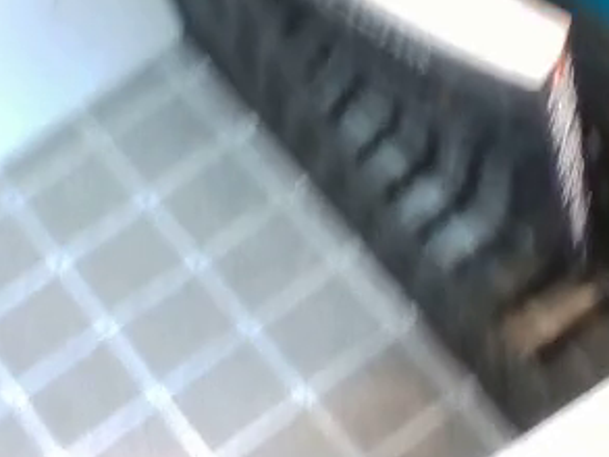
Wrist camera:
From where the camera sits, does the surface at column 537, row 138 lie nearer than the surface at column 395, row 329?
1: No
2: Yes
2: Yes
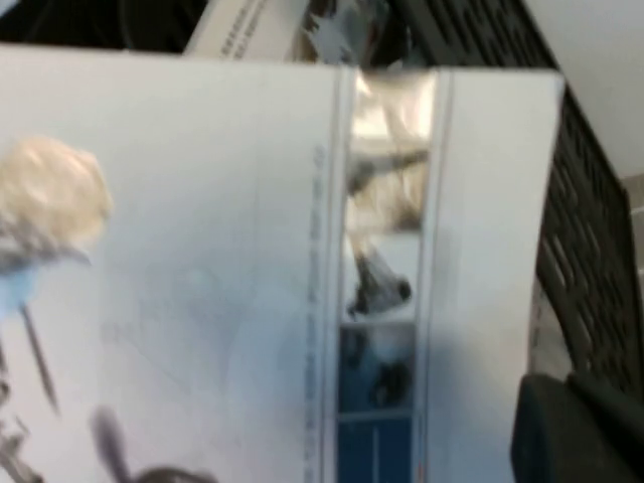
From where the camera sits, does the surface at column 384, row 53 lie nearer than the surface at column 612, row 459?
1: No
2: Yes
1: No
